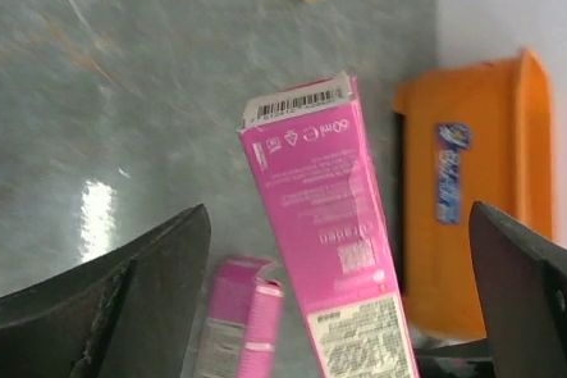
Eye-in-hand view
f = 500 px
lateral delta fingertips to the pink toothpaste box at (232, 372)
Just about 7.3 cm to the left.
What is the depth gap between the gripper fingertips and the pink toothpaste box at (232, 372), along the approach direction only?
2.0 cm along the approach axis.
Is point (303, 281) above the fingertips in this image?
No.
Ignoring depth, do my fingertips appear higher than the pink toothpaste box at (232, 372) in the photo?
Yes.
